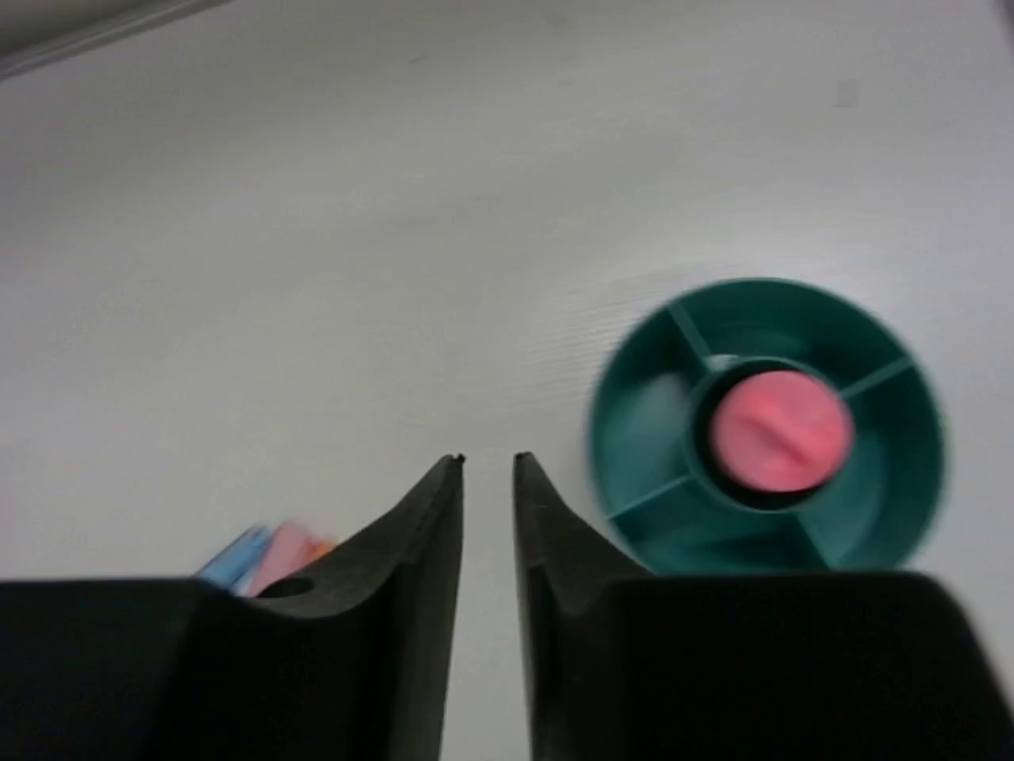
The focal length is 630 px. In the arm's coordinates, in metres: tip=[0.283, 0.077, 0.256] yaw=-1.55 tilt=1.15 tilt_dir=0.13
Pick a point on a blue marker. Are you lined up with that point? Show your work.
Blue marker: pixel (227, 569)
Spot straight below the gripper: (601, 517)
Offset right in the image ≈ -0.243 m
Offset up in the image ≈ -0.029 m
Image right, in the arm's axes = (cos(yaw), sin(yaw)) = (cos(-1.55), sin(-1.55)) = (0.021, -1.000)
Image up, in the arm's axes = (-sin(yaw), cos(yaw)) = (1.000, 0.021)
Move = offset right * image right + offset up * image up = -0.243 * (0.021, -1.000) + (-0.029) * (1.000, 0.021) = (-0.034, 0.242) m
Goal = tip + move = (0.283, 0.077) + (-0.034, 0.242) = (0.249, 0.319) m
Length of the move = sqrt((-0.034)^2 + 0.242^2) = 0.244 m
Lined up (within 0.02 m)? 0.244 >= 0.02, so no
